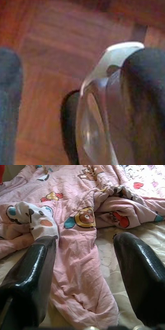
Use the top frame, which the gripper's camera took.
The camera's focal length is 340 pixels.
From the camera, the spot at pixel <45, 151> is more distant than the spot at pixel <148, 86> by 49.1 cm.
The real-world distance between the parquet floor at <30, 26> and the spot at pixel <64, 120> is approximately 17.3 cm.
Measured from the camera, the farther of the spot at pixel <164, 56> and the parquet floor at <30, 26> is the parquet floor at <30, 26>.
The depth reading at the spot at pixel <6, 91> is 7.6 cm.
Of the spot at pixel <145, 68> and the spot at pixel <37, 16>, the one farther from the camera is the spot at pixel <37, 16>.
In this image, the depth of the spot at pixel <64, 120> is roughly 55.1 cm.
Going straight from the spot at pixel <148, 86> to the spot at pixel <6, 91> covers 3.4 cm.
